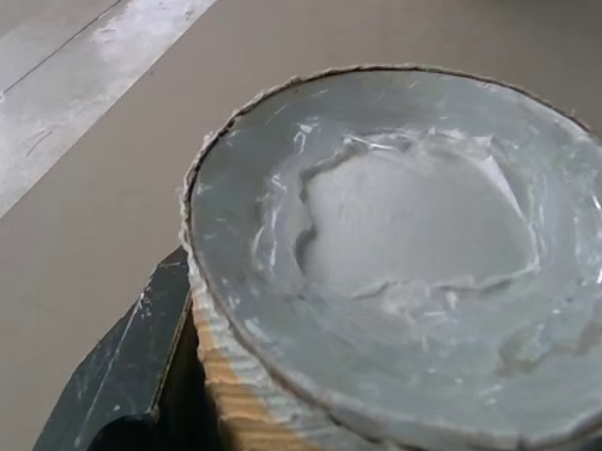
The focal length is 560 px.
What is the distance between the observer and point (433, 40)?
9.05 inches

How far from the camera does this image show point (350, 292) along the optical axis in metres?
0.060

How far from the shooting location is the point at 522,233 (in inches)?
2.53

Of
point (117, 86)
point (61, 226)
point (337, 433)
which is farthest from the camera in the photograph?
point (117, 86)

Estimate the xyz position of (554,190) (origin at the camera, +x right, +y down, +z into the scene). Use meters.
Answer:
(0.031, -0.004, 0.066)

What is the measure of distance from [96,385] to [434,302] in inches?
1.55

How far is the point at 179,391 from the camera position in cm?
6.6

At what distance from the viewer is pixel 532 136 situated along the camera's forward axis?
0.231 ft

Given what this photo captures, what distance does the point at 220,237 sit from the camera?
0.062m

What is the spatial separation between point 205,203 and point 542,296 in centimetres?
3.9

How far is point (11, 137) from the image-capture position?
7.26 inches

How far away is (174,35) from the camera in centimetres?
22.3

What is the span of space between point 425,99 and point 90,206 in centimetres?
12.2

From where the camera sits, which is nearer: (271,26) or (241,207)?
(241,207)

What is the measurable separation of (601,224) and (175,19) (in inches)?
8.17

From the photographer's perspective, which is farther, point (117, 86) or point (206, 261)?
point (117, 86)

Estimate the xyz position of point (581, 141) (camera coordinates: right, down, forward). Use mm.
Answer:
(36, -11, 69)

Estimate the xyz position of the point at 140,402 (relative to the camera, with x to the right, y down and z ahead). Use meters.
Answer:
(-0.017, 0.019, 0.062)

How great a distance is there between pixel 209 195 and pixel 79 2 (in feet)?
0.695

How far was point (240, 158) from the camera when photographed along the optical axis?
0.068 m

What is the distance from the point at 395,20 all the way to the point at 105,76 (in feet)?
0.403

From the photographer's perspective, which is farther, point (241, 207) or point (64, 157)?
point (64, 157)

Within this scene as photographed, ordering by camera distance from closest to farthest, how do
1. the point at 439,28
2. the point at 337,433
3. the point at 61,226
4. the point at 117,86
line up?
the point at 337,433 → the point at 61,226 → the point at 117,86 → the point at 439,28
